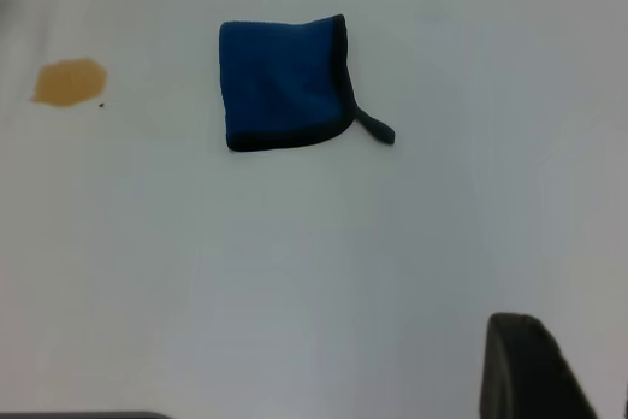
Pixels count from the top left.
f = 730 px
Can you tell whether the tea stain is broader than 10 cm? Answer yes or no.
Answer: no
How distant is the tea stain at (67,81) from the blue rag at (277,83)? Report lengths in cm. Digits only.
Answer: 17.6
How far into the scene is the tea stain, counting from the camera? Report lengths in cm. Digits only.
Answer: 61.0
